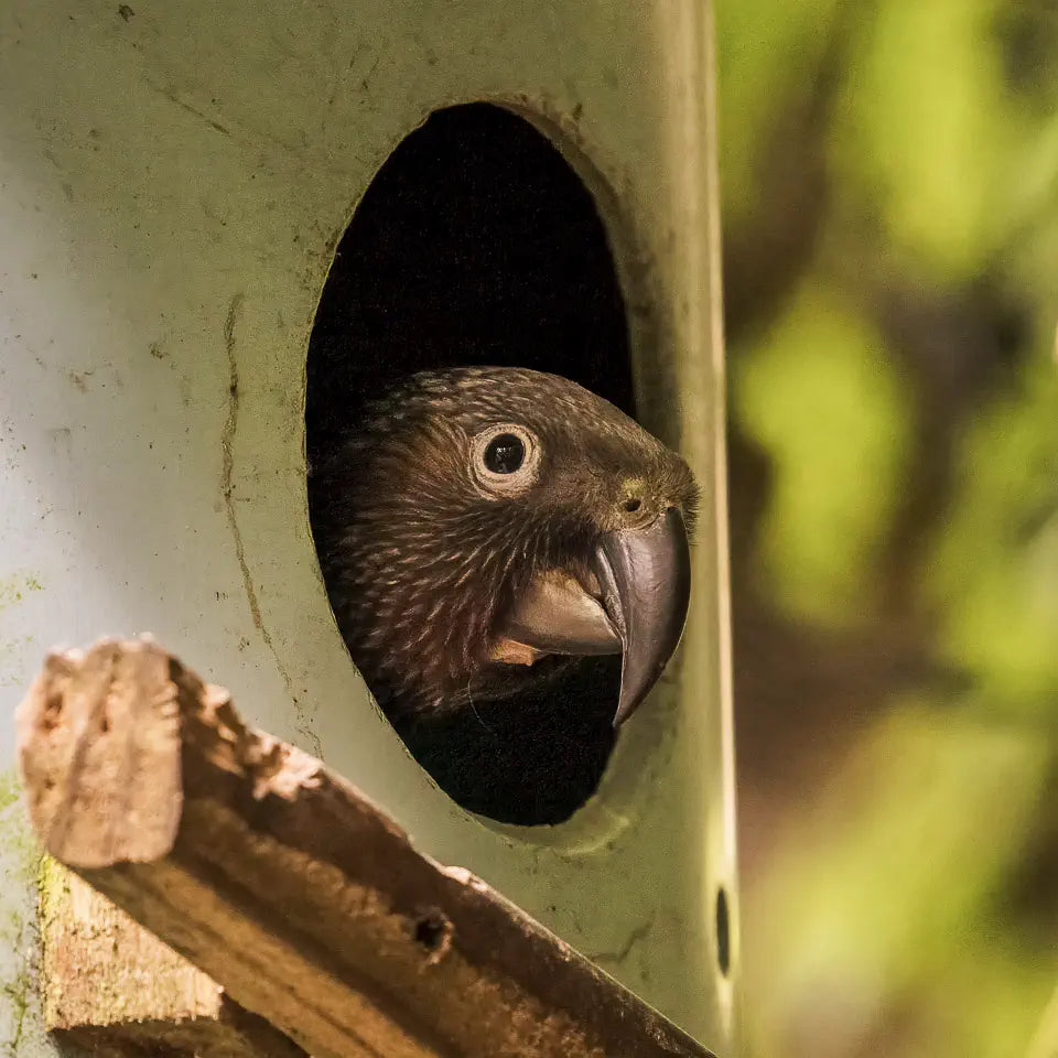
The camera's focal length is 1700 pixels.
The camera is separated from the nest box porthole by 0.39 metres.
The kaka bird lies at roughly 0.39 metres from the camera.
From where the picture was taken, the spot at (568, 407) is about 0.37 metres away.
